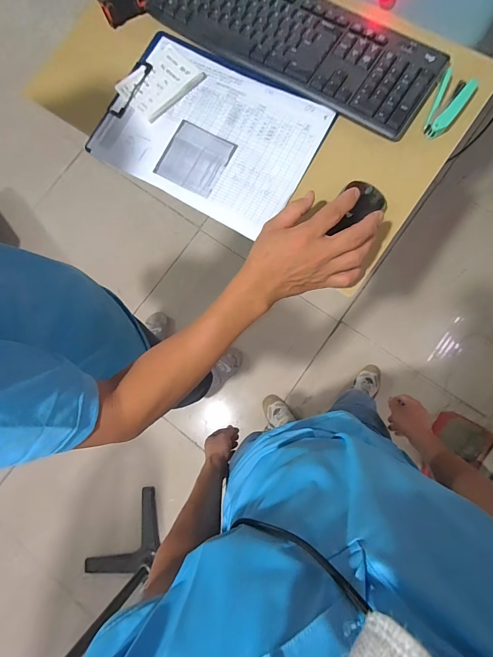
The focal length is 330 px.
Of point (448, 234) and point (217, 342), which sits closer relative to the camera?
point (217, 342)

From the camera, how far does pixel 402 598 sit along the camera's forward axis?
8.05 inches

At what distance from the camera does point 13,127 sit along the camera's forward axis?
2.000 metres

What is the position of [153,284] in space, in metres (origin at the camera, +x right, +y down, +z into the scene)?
(-0.440, -0.208, 1.562)

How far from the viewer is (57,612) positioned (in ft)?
4.498

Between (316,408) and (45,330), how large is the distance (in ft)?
3.878

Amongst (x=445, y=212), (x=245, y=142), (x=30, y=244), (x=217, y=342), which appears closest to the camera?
(x=217, y=342)

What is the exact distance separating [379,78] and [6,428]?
596 millimetres

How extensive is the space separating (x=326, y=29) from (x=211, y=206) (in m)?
0.300

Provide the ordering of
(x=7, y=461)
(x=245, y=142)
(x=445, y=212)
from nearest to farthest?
(x=7, y=461) → (x=245, y=142) → (x=445, y=212)

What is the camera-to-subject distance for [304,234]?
364 mm

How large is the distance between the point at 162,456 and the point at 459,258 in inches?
62.21

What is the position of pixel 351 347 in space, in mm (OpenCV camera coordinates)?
(456, 82, 1430)

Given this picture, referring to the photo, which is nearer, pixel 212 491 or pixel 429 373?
pixel 212 491

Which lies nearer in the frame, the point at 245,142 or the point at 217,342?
the point at 217,342

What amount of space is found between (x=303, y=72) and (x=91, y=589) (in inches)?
73.36

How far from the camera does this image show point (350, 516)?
11.23 inches

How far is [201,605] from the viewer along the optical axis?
0.252m

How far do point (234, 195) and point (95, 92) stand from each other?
0.295 metres

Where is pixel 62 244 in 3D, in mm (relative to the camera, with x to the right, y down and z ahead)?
(-908, -416, 1637)

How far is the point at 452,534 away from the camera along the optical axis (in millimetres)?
250

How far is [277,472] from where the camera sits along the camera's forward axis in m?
0.420

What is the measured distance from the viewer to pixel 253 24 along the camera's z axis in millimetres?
478
